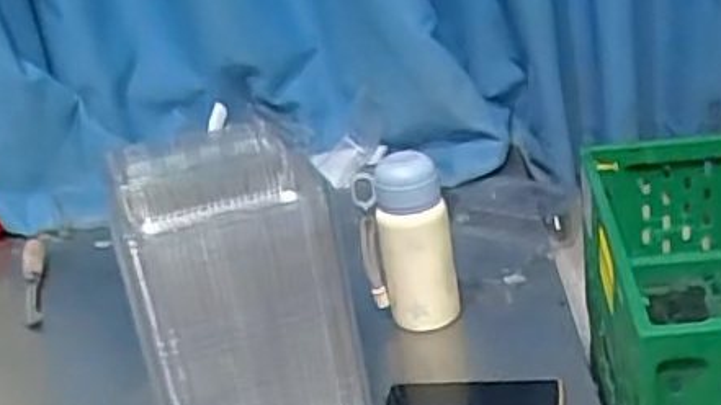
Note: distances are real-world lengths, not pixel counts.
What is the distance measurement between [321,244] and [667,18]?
0.833 metres

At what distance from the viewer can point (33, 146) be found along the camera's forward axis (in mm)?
1584

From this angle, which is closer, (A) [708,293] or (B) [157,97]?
(A) [708,293]

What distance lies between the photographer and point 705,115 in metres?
1.425

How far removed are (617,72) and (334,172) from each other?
458 mm

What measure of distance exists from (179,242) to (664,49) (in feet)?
3.028

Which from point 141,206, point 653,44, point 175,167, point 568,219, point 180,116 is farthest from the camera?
point 180,116

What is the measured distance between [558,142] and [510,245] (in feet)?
1.325

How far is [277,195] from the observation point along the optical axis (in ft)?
2.869

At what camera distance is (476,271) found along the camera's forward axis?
1.083 metres

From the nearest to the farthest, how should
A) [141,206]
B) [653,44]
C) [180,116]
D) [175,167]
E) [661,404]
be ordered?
[661,404]
[141,206]
[175,167]
[653,44]
[180,116]

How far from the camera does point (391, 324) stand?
3.387ft

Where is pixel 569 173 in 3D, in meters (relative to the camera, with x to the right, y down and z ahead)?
(0.326, -0.044, 1.446)

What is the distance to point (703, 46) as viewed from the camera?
1375mm

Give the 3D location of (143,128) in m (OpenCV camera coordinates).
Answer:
(-0.358, -0.122, 1.620)

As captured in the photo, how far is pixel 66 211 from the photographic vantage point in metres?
1.477

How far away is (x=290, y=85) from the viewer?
1578 mm

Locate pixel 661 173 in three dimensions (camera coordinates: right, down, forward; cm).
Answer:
(34.0, -3.3, 104.2)

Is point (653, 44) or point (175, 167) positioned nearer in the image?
point (175, 167)

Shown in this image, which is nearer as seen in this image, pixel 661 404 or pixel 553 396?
pixel 661 404

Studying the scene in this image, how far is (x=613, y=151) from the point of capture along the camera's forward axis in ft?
3.338

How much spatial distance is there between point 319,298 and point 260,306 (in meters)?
0.048

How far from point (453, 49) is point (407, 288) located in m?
0.509
